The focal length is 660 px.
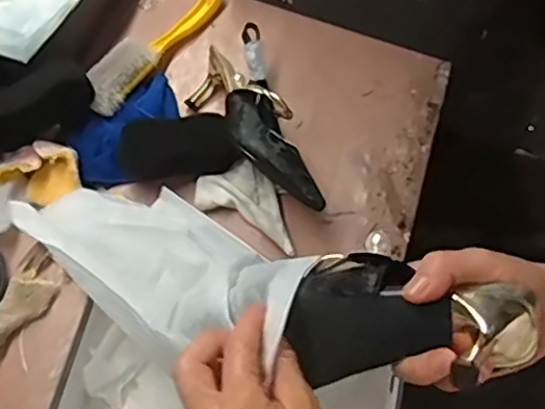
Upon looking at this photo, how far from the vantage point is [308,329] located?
0.402 m

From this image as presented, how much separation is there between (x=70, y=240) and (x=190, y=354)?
202 mm

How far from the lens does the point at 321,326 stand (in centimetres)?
40.1

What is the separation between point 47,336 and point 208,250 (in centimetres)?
27.4

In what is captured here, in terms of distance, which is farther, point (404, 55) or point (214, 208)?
point (404, 55)

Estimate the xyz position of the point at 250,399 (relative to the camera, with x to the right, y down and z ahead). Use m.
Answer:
(-0.012, 0.101, 0.343)

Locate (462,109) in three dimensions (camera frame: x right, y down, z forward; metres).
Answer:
(0.313, -0.156, 1.101)

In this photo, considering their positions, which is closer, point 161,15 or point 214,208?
point 214,208

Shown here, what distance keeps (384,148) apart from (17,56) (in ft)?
1.350

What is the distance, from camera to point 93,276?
49.3 centimetres

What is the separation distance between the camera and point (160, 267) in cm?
48.4

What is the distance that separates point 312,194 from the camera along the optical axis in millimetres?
664

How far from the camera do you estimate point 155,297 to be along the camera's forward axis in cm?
46.8

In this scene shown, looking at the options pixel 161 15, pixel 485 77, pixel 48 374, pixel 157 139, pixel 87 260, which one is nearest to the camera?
pixel 87 260

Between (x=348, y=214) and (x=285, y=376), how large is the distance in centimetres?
37.4

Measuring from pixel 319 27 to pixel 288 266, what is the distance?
1.604 feet

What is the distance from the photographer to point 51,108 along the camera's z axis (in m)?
0.715

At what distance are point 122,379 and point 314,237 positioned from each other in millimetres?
247

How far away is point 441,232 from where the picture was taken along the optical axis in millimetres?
1416

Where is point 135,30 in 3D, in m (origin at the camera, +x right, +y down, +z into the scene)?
(-0.176, -0.223, 0.841)

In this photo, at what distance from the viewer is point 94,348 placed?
0.598m

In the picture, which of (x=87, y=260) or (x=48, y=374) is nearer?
(x=87, y=260)

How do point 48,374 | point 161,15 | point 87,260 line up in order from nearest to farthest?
point 87,260, point 48,374, point 161,15
